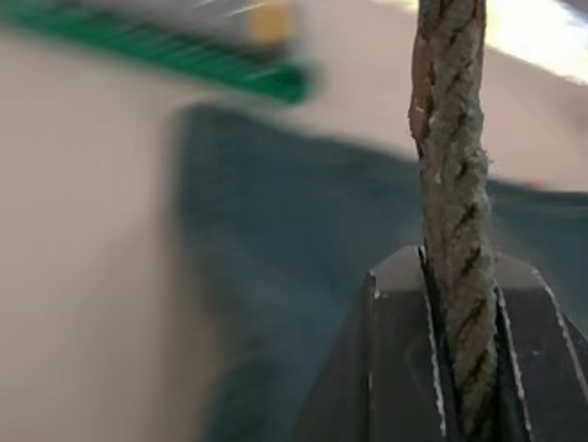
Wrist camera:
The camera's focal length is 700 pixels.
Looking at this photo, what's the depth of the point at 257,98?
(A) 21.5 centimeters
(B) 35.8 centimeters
(B) 35.8 centimeters
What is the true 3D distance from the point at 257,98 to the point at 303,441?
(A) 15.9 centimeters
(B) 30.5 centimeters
(B) 30.5 centimeters
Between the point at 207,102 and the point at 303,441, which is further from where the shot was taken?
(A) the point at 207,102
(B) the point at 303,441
(A) the point at 207,102
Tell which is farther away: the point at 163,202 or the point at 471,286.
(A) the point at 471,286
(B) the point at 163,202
(B) the point at 163,202
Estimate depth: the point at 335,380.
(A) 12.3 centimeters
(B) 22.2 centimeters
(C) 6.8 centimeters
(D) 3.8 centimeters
(C) 6.8 centimeters
